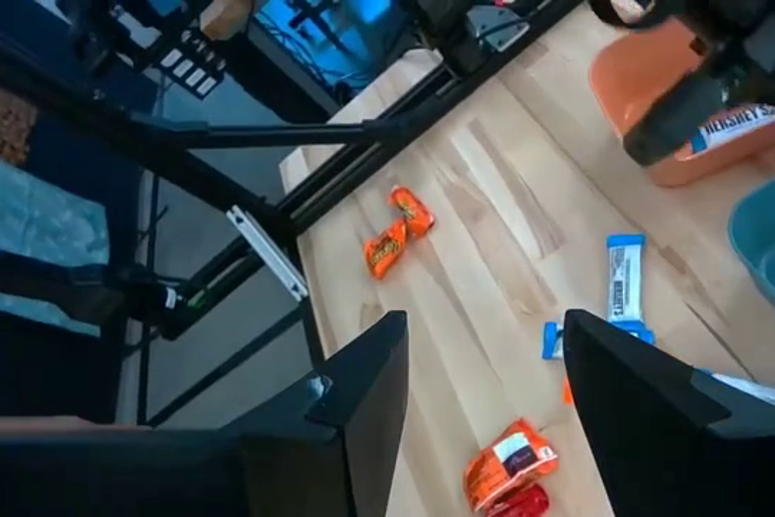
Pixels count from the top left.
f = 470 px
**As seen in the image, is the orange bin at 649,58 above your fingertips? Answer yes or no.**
yes

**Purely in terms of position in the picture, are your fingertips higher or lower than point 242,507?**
higher

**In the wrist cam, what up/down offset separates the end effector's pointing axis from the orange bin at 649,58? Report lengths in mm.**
up 79 millimeters

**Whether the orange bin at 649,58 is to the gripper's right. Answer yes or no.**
yes

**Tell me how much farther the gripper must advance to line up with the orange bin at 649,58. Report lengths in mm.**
approximately 397 millimeters

